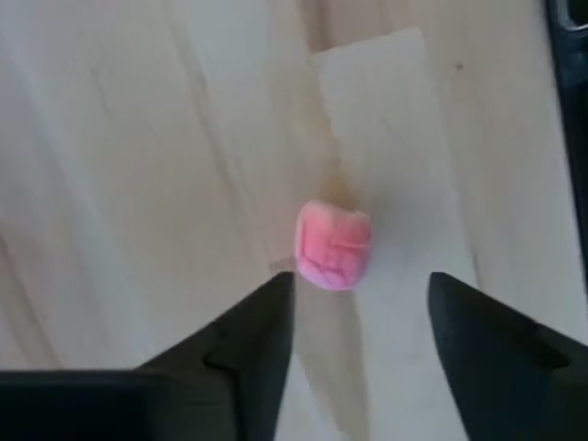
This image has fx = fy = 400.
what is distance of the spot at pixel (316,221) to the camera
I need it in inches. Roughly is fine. Around 6 in.
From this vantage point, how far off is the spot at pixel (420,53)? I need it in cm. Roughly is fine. Around 15 cm.
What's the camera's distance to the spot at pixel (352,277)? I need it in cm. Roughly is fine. Around 14 cm.
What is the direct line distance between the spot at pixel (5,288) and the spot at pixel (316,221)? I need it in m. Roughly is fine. Around 0.12 m.
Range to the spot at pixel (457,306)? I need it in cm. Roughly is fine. Around 8 cm.
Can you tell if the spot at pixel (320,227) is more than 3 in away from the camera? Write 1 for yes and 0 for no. 1
